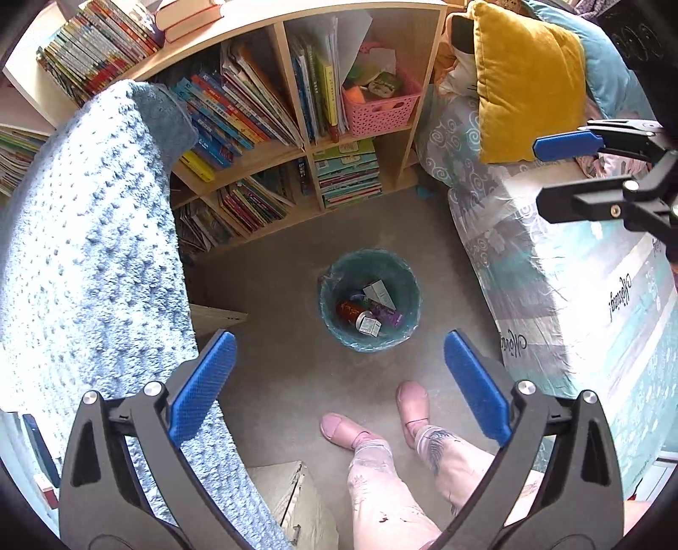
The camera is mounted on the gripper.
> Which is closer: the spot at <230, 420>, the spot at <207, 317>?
The spot at <207, 317>.
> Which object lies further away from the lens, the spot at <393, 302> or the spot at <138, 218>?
The spot at <393, 302>.
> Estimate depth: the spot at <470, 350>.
9.1 cm.
